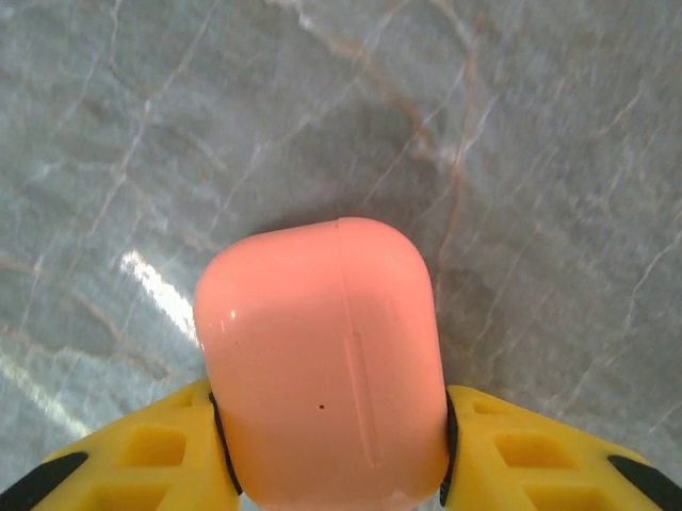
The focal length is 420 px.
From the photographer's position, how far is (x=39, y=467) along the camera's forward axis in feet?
0.20

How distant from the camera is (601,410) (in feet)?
0.31

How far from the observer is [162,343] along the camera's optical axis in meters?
0.10

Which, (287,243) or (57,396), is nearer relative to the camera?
(287,243)

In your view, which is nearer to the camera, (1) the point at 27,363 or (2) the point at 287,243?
(2) the point at 287,243

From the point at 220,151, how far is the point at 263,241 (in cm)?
2.4

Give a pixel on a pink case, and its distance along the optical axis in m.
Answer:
(325,351), 0.071 m

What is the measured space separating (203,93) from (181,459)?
2.64 inches

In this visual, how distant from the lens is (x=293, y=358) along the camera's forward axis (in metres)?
0.07

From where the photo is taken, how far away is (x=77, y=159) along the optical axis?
0.09 metres

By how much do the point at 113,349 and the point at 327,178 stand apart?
64mm

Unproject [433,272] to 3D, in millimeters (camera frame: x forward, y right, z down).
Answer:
(89, 19, 4)

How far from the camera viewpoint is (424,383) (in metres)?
0.07

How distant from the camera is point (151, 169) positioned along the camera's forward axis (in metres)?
0.09

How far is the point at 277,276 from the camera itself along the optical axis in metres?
0.07

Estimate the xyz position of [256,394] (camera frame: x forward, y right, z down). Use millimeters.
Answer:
(73, -16, 25)

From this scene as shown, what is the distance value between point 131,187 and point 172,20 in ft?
0.11
